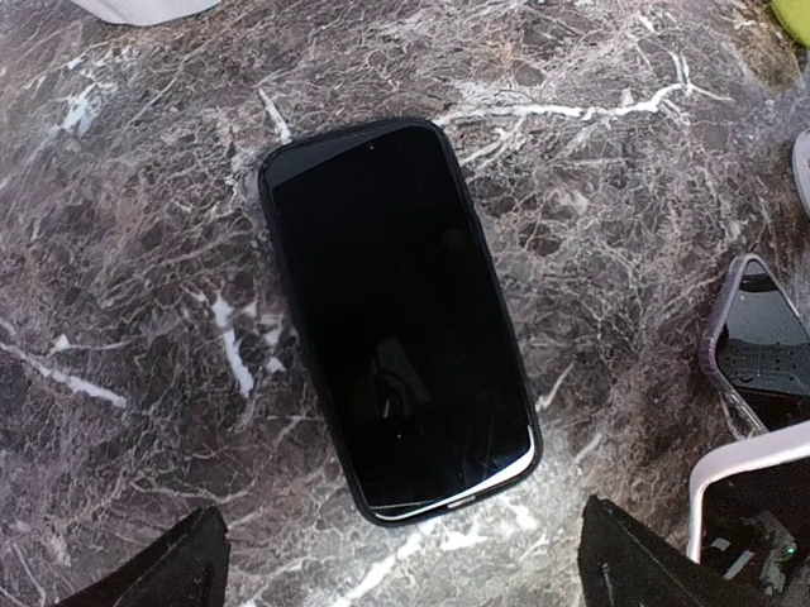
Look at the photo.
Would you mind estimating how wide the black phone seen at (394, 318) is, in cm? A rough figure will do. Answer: 7
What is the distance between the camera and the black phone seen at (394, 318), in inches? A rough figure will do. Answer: 6
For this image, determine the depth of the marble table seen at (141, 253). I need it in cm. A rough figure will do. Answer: 16
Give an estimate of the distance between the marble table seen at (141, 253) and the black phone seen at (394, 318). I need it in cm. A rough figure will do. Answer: 11
